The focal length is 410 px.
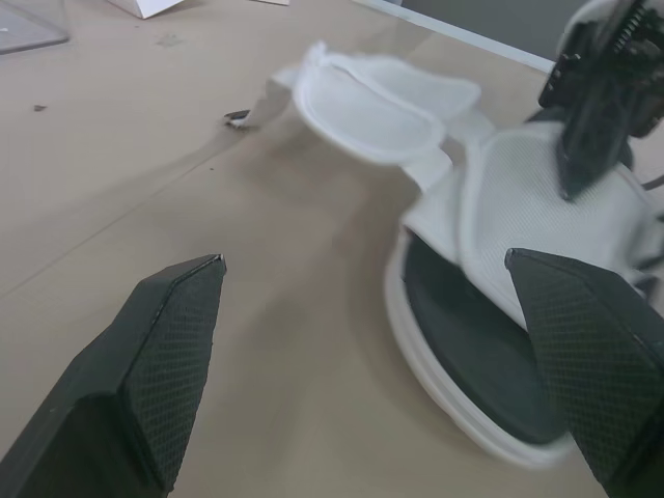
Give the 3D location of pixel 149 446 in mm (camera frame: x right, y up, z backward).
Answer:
(-28, -30, -61)

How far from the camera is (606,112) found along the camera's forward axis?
205 mm

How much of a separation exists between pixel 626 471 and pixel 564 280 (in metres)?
0.03

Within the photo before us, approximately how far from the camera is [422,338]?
0.16 meters

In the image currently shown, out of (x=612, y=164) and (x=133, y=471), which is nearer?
(x=133, y=471)

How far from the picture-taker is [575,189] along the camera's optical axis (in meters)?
0.20

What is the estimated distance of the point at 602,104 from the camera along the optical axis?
0.675 feet

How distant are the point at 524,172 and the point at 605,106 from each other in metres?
0.06

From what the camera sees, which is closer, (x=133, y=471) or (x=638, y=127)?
(x=133, y=471)

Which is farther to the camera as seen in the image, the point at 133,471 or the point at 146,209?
the point at 146,209

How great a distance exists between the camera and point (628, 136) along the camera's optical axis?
208 mm

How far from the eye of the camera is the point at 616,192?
0.671 feet

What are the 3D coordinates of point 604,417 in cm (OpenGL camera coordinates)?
(4.4, -2.7, -6.5)

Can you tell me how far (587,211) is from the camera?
0.646 feet

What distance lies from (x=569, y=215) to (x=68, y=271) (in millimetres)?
240

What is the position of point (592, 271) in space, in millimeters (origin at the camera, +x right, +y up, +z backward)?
(49, -4, -76)

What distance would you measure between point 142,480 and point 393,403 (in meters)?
0.12

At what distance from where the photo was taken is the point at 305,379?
6.58 inches

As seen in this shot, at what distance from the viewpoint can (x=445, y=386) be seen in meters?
0.15

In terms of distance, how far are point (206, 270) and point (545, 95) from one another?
0.772ft
